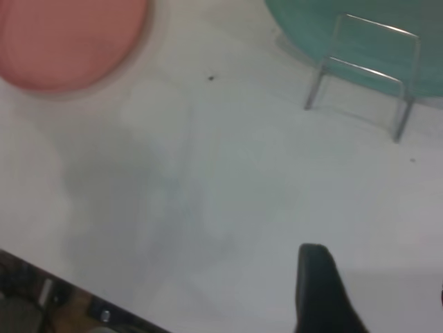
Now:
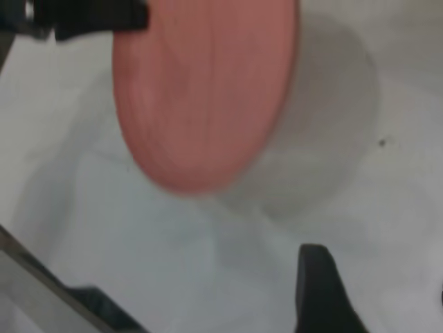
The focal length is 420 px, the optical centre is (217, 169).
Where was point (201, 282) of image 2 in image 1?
[56, 199]
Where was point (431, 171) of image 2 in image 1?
[244, 100]
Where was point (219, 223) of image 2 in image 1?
[74, 147]
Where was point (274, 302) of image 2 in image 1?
[125, 206]
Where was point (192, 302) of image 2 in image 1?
[47, 217]
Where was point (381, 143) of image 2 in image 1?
[209, 79]
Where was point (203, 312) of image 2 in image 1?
[58, 224]
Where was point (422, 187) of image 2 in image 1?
[238, 111]
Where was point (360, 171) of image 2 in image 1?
[196, 100]
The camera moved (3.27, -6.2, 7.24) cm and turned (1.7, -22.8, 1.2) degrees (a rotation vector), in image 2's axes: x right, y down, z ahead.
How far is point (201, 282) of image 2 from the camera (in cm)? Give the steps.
Same point in image 1: (56, 199)
Lens distortion: small
With the camera's turn undone = (56, 199) rotated by (-1.7, 22.8, -1.2) degrees = (231, 211)
Parallax in y = 211 - 282 = -71 px
Pixels from centre = 211 - 169 = 42 px
Depth = (focal length * move down - pixels from centre * move ahead) / parallax = (420 * (-6.2) - 42 * 7.24) / (-71) = (-2604 - 304.08) / (-71) = -2908.08 / (-71) = 41.0 cm
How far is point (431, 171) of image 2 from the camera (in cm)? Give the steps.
Same point in image 1: (244, 100)
Lens distortion: small
With the camera's turn undone = (244, 100) rotated by (-1.7, 22.8, -1.2) degrees = (424, 103)
Parallax in y = 103 - 171 = -68 px
Pixels from centre = 103 - 169 = -66 px
Depth = (focal length * move down - pixels from centre * move ahead) / parallax = (420 * (-6.2) - (-66) * 7.24) / (-68) = (-2604 - (-477.84)) / (-68) = -2126.16 / (-68) = 31.3 cm
